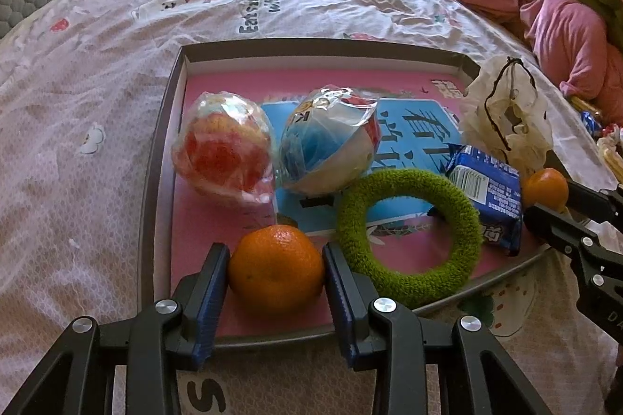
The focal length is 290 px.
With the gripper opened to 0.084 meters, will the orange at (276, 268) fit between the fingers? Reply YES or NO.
YES.
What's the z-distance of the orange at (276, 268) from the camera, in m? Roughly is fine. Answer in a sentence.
The depth at the orange at (276, 268) is 0.10 meters.
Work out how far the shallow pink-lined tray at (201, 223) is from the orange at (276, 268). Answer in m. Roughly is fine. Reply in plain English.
Straight-line distance, the shallow pink-lined tray at (201, 223) to the orange at (276, 268): 0.06 meters.
